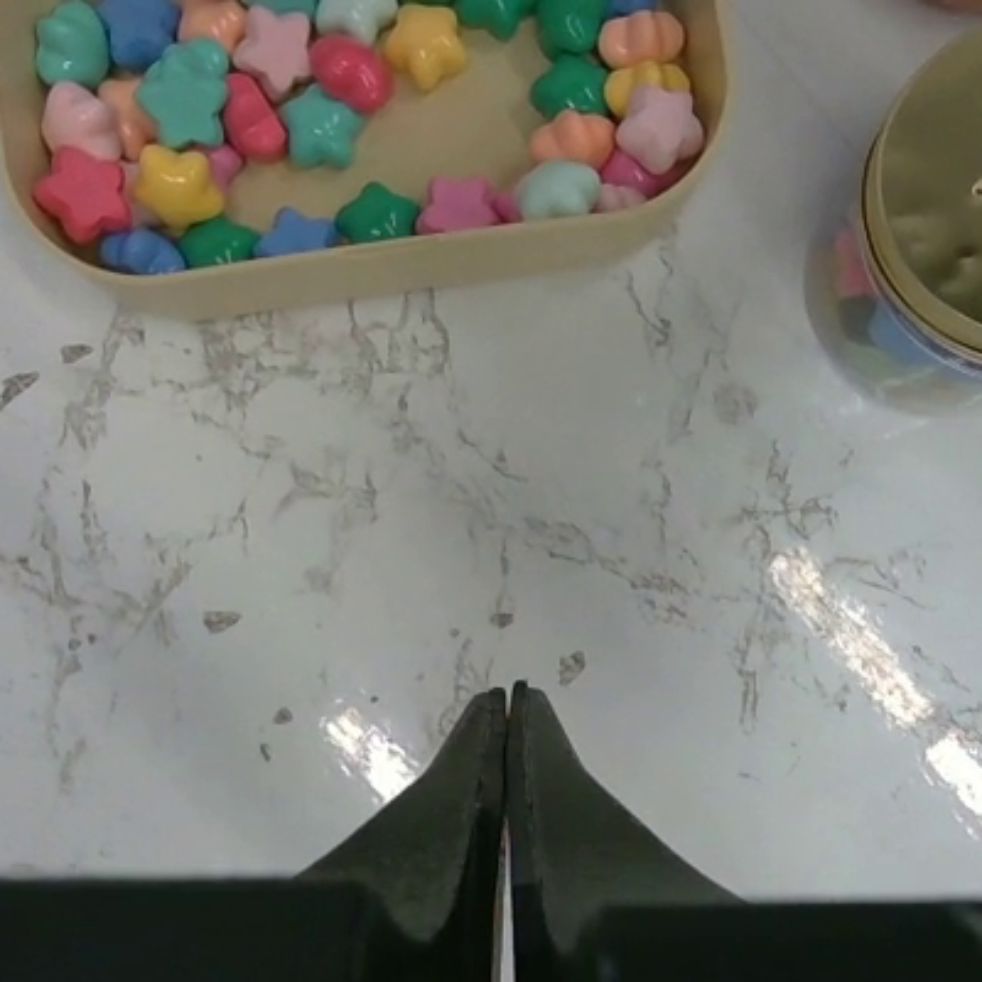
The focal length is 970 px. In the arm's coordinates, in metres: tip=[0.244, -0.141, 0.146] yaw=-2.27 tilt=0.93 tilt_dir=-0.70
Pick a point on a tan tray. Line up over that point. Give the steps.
Tan tray: pixel (467, 128)
Where the gripper would land: (512, 677)
Gap right in the picture ≈ -0.013 m
Gap up in the picture ≈ 0.162 m
Picture right, in the arm's axes = (cos(yaw), sin(yaw)) = (cos(-2.27), sin(-2.27)) = (-0.644, -0.765)
Picture up, in the arm's axes = (-sin(yaw), cos(yaw)) = (0.765, -0.644)
Move = gap right · picture right + gap up · picture up = -0.013 · (-0.644, -0.765) + 0.162 · (0.765, -0.644) = (0.132, -0.094) m
New position = tip + move = (0.244, -0.141) + (0.132, -0.094) = (0.376, -0.235) m
Length of the move = √(0.132² + (-0.094)²) = 0.162 m
Lined up already (within 0.02 m)? 0.162 ≥ 0.02, so no
